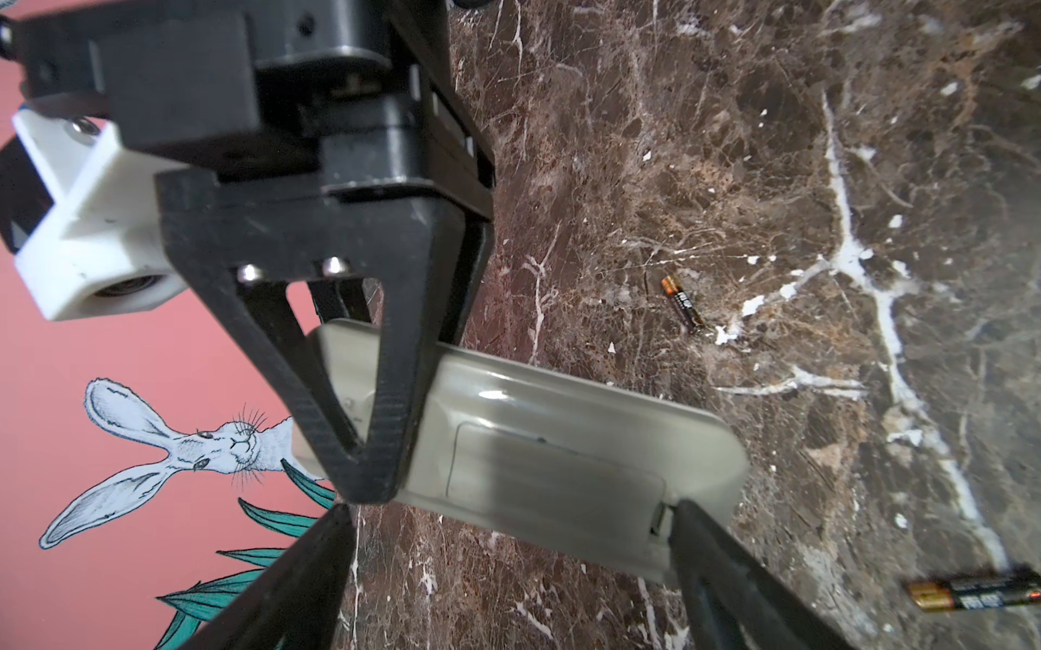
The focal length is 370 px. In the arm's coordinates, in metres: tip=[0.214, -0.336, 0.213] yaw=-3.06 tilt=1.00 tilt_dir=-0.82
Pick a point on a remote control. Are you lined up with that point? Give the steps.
Remote control: pixel (563, 450)
Going straight down, the gripper lands at: (527, 518)
Error right in the image ≈ 0.012 m
Error up in the image ≈ 0.017 m
Image right, in the arm's axes = (cos(yaw), sin(yaw)) = (cos(-3.06), sin(-3.06)) = (-0.997, -0.082)
Image up, in the arm's axes = (-sin(yaw), cos(yaw)) = (0.082, -0.997)
Move = error right × image right + error up × image up = 0.012 × (-0.997, -0.082) + 0.017 × (0.082, -0.997) = (-0.011, -0.018) m
Target = tip + move = (0.214, -0.336) + (-0.011, -0.018) = (0.203, -0.354) m
Distance to move = √((-0.011)² + (-0.018)²) = 0.021 m
Lined up (within 0.02 m)? 0.021 ≥ 0.02, so no
